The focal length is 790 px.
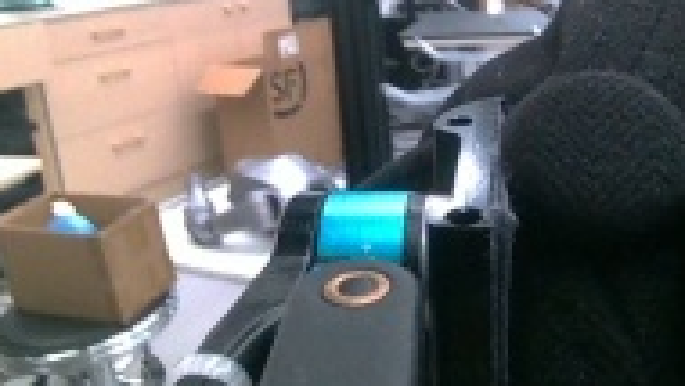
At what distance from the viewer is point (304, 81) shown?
11.320ft

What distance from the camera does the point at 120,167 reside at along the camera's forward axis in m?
3.17

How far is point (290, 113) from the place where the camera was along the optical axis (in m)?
3.39

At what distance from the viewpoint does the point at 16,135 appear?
2837mm

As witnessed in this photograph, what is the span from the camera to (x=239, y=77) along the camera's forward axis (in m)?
3.31

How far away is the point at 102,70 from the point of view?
3075 mm

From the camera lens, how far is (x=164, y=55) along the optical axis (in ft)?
10.79

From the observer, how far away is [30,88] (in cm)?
287.4

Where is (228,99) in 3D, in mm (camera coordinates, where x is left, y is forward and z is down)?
(448, 3347, -390)

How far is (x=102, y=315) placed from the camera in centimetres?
152.6

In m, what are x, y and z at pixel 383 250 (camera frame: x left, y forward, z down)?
(-0.005, 0.085, 0.006)
